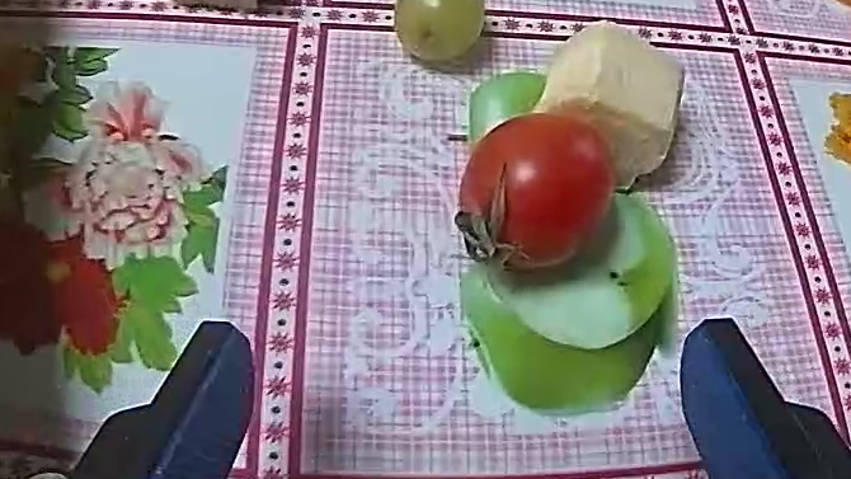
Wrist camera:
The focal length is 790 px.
direct distance the green grape at (438, 14)–the pale block at (607, 103)	1.9 inches
closer to viewer the green grape at (438, 14) vs the flower-print tablecloth at (302, 440)	the flower-print tablecloth
the red tomato at (537, 188) z-depth	5.9 inches
